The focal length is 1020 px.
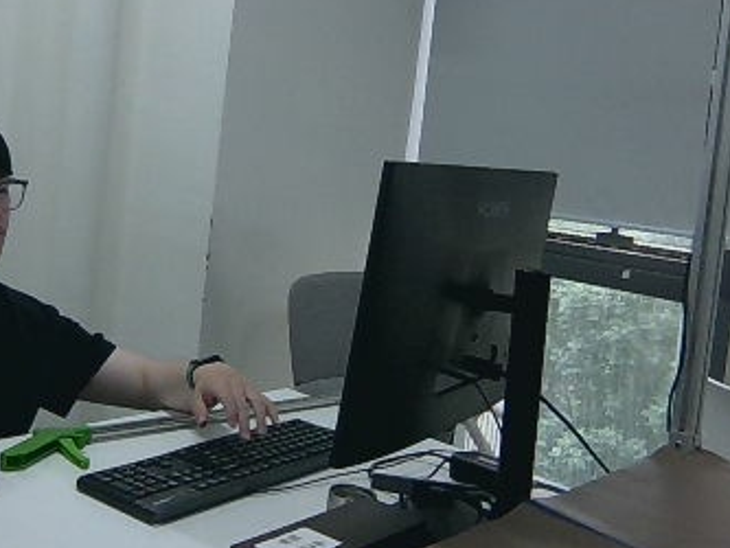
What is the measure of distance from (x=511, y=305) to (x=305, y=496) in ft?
1.179

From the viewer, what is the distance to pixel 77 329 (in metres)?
1.565

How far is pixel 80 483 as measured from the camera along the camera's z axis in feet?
4.056

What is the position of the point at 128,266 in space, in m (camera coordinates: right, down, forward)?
(-0.600, -0.018, 2.548)

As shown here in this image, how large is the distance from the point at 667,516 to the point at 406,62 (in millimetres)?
2014

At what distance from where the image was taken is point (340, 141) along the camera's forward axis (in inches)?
108.36

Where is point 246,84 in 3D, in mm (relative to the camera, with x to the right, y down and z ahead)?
(-285, -459, 2425)

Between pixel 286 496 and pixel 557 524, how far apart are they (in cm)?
38.1

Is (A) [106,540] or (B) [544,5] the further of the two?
(B) [544,5]

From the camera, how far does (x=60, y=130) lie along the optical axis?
260.0cm

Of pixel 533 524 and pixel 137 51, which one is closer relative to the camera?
pixel 533 524

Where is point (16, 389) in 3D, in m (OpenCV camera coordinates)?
(-0.506, 0.169, 1.459)

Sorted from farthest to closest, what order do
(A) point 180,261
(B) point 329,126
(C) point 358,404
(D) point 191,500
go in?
(B) point 329,126 > (A) point 180,261 > (D) point 191,500 > (C) point 358,404

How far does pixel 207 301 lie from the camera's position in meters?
2.424

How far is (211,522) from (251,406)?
10.52 inches

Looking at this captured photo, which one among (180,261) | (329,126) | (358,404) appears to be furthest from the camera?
(329,126)

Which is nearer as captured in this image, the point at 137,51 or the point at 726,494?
the point at 726,494

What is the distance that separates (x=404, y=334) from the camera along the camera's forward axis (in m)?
1.101

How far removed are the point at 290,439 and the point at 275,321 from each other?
46.36 inches

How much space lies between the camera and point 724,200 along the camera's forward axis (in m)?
1.356

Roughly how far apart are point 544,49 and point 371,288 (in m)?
1.964

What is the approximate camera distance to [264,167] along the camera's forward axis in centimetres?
251.7

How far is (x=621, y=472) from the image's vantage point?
1263mm
